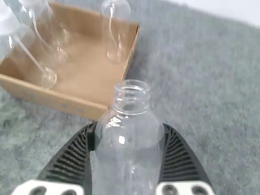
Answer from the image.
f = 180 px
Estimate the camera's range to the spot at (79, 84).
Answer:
Roughly 29.5 cm
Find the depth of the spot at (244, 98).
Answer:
Roughly 30.8 cm
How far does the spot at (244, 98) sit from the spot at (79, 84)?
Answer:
Roughly 27.3 cm
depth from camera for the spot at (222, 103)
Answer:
Roughly 30.0 cm
